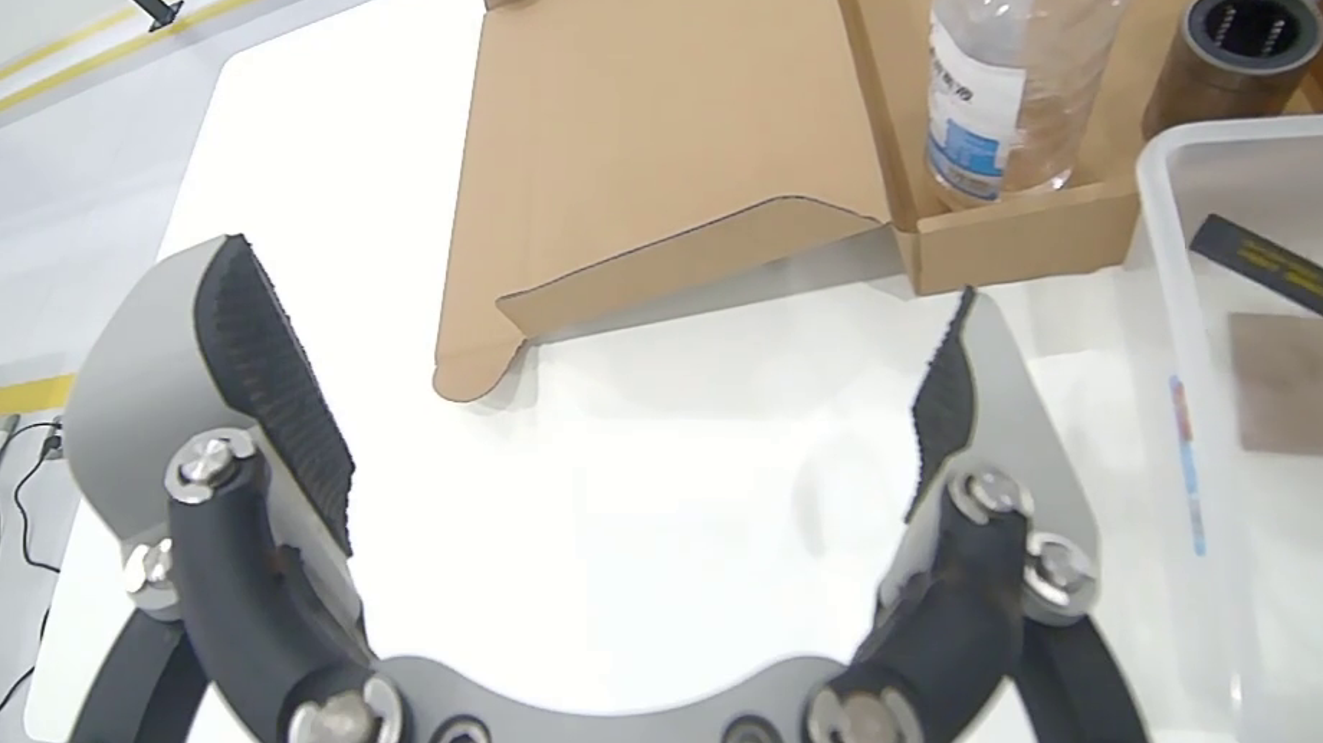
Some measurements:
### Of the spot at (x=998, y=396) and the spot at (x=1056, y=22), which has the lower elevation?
The spot at (x=1056, y=22)

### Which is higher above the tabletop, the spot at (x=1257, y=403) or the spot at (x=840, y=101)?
The spot at (x=840, y=101)

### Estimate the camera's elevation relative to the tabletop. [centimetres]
33.4 centimeters

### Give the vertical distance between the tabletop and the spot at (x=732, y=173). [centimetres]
4.9 centimeters

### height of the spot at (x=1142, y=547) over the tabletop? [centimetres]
0.0 centimeters

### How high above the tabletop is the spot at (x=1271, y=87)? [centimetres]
6.6 centimeters

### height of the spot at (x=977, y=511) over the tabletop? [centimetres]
23.6 centimeters

